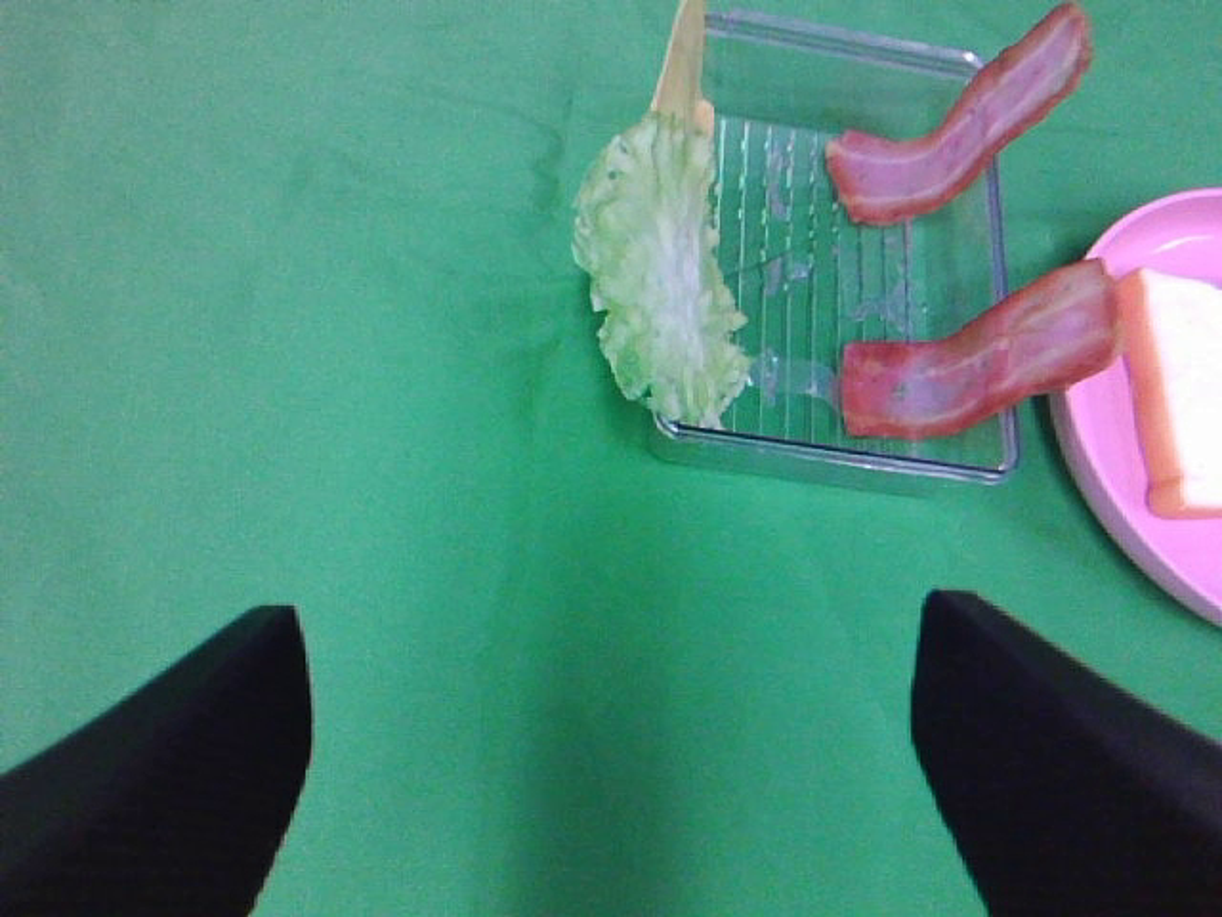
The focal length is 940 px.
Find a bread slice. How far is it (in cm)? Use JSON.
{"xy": [1169, 314], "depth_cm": 40.5}
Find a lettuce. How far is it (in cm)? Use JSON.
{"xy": [642, 228], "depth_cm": 32.5}
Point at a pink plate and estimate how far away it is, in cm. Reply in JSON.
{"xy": [1173, 234], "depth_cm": 43.2}
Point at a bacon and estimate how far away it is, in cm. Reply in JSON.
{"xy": [888, 180], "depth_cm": 43.0}
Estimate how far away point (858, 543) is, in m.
0.373
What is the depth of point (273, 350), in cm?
36.4
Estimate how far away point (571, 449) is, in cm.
36.8
